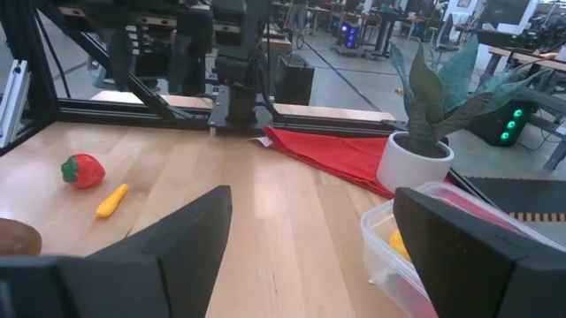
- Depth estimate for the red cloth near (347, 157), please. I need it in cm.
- Maybe 52.8 centimetres.
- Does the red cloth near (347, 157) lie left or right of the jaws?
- It's right for the red cloth near (347, 157).
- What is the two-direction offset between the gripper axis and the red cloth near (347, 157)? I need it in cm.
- It's 10.9 centimetres to the right and 13.3 centimetres down in the gripper's frame.
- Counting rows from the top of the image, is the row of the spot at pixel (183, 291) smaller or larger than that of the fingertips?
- The row number is larger for the spot at pixel (183, 291).
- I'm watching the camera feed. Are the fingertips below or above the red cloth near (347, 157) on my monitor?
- The fingertips appear below the red cloth near (347, 157) in the shot.
